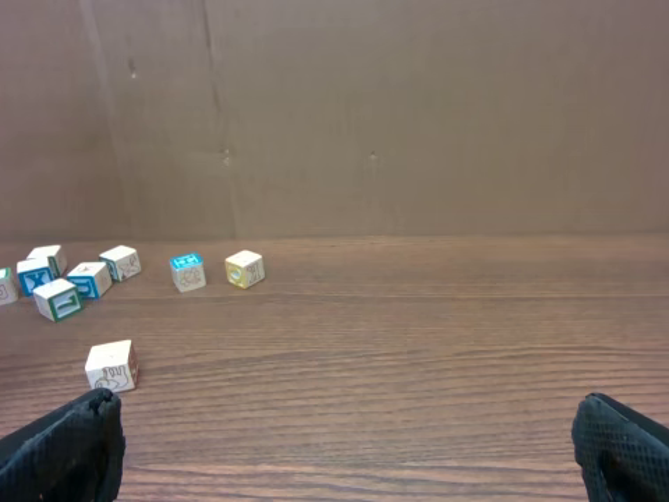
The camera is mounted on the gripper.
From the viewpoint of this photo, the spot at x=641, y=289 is 0.477 metres away.
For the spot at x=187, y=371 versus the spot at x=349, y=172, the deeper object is the spot at x=349, y=172.
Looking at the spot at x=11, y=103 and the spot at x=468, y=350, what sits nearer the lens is the spot at x=468, y=350.
